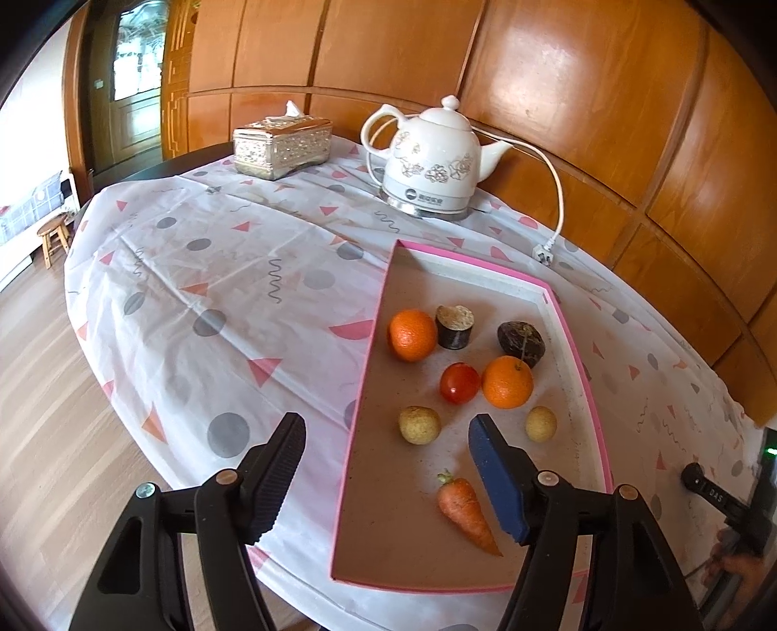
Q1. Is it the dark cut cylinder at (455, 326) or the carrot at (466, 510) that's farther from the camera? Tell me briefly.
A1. The dark cut cylinder sits farther back.

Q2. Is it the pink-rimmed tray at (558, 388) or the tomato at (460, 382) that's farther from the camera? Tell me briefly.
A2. The pink-rimmed tray sits farther back.

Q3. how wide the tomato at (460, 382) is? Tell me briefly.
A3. I'd say 28 millimeters.

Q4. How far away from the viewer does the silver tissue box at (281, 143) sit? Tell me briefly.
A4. Somewhere near 405 millimeters.

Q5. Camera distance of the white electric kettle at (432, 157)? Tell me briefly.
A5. 358 millimeters or so.

